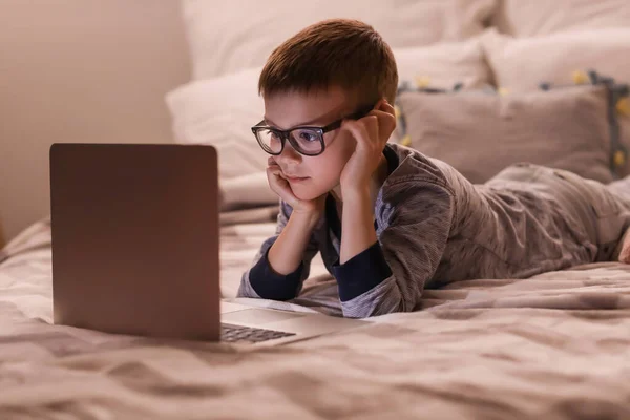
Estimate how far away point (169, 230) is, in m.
0.99
